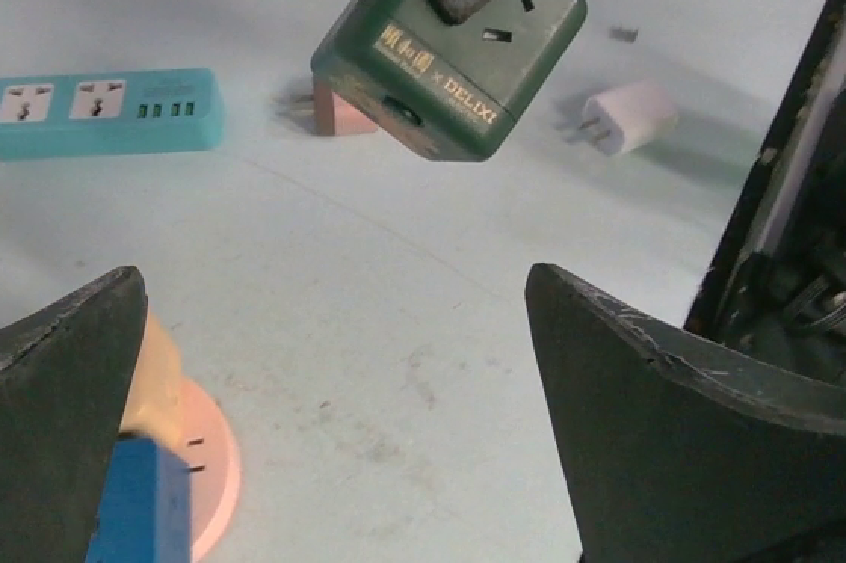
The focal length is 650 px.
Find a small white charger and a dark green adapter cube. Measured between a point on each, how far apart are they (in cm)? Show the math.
Small white charger: pixel (627, 113), depth ~ 42.7 cm
Dark green adapter cube: pixel (441, 79), depth ~ 17.6 cm
Offset across the image ~ 16.2 cm
Depth offset = 42.7 - 17.6 = 25.1 cm
Straight-line distance = sqrt(offset across the image**2 + depth offset**2) = sqrt(16.2**2 + 25.1**2) = 29.9 cm
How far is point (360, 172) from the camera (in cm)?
43.6
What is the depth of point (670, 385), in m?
0.083
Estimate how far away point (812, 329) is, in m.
0.359
